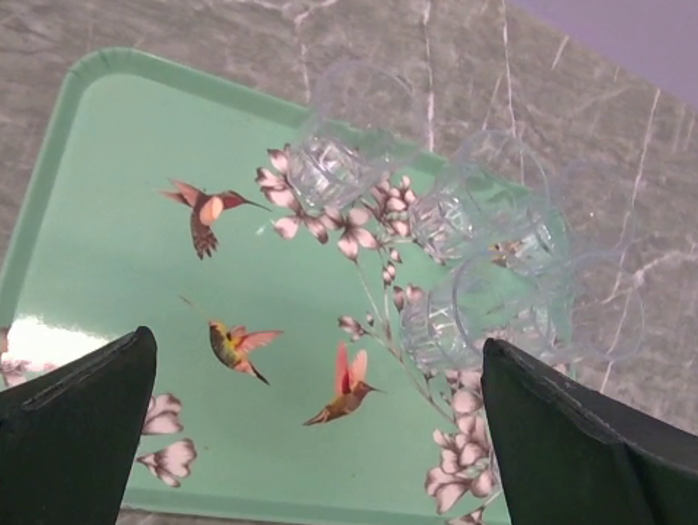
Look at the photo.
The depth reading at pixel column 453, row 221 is 51 cm.
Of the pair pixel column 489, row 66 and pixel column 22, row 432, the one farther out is pixel column 489, row 66.
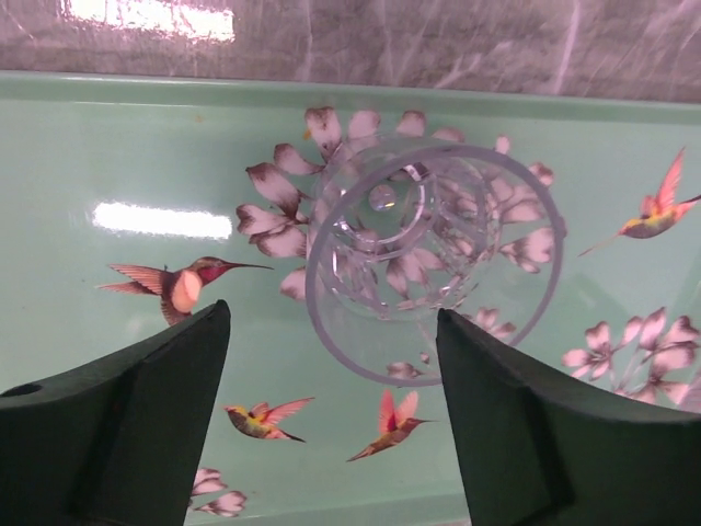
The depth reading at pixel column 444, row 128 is 20 cm.
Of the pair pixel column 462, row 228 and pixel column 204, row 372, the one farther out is pixel column 462, row 228.
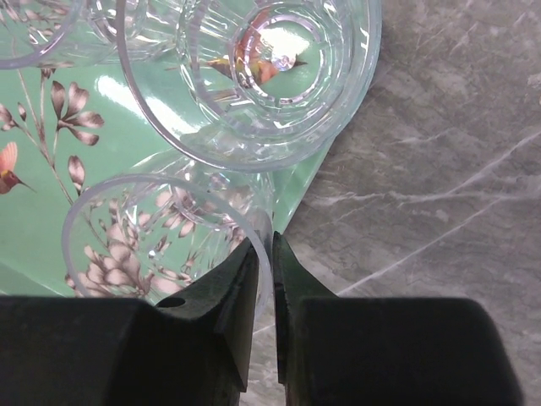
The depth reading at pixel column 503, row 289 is 21 cm.
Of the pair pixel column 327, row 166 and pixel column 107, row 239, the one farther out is pixel column 107, row 239.
